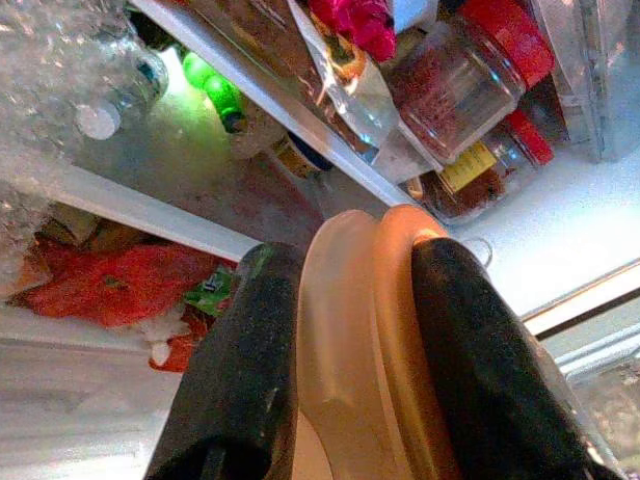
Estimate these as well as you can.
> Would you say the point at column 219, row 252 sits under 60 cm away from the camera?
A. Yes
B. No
A. Yes
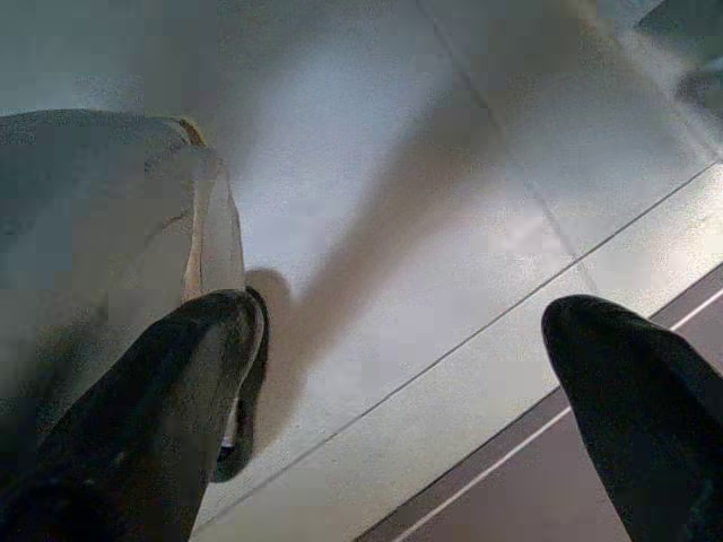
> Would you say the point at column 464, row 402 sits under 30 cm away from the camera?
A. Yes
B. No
B. No
